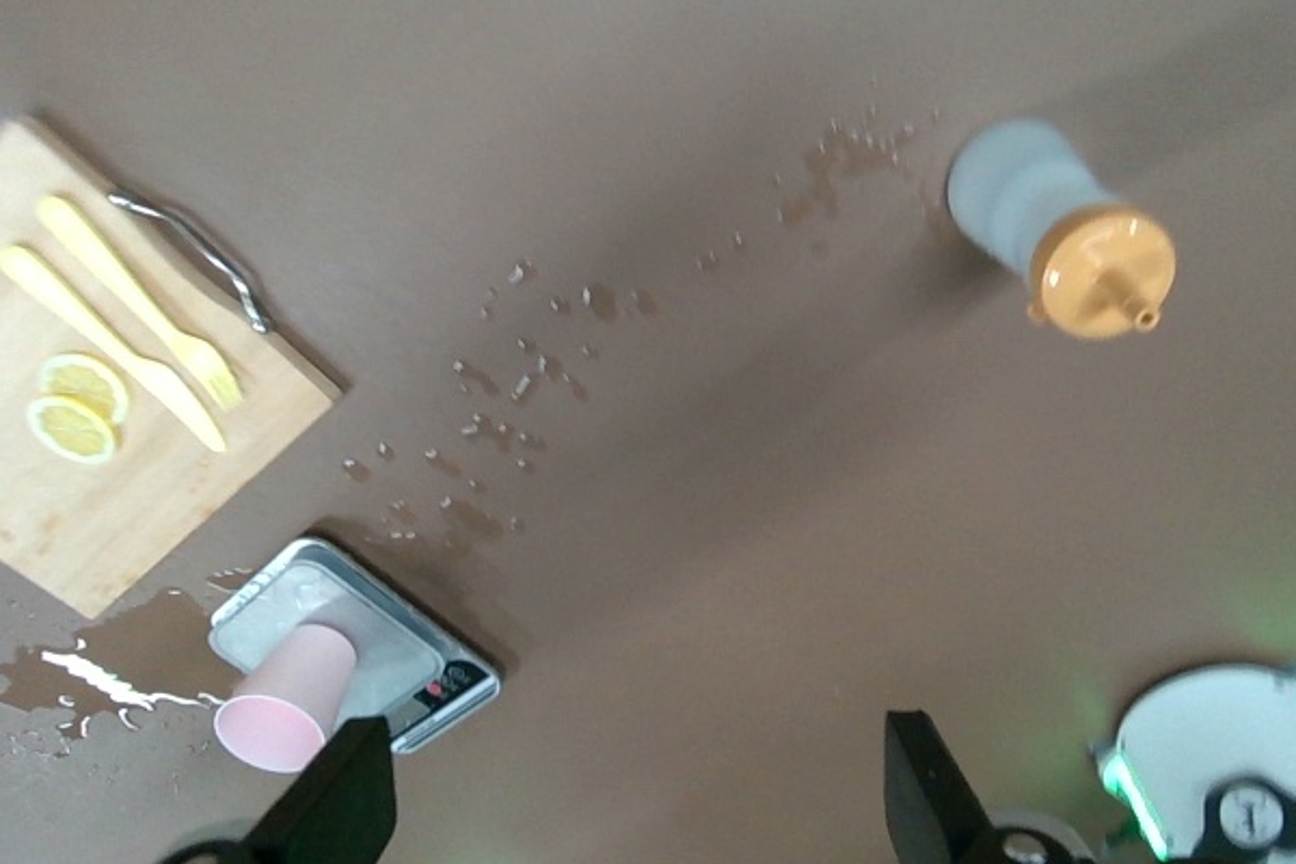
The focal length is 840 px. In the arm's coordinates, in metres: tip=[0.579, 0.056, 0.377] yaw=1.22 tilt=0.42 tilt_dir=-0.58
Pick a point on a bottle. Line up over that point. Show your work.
Bottle: pixel (1096, 264)
Going straight down, the gripper lands at: (734, 199)
Gap right in the picture ≈ 0.154 m
Gap up in the picture ≈ 0.018 m, after correcting for the viewing angle (in raw pixels, the point is below the landing spot)
Picture right, in the arm's axes = (cos(yaw), sin(yaw)) = (cos(1.22), sin(1.22)) = (0.344, 0.939)
Picture up, in the arm's axes = (-sin(yaw), cos(yaw)) = (-0.939, 0.344)
Move = gap right · picture right + gap up · picture up = 0.154 · (0.344, 0.939) + 0.018 · (-0.939, 0.344) = (0.036, 0.151) m
Target = tip + move = (0.579, 0.056) + (0.036, 0.151) = (0.615, 0.207) m
Length of the move = √(0.036² + 0.151²) = 0.155 m
Lined up before the move (within 0.02 m)? 0.155 ≥ 0.02, so no
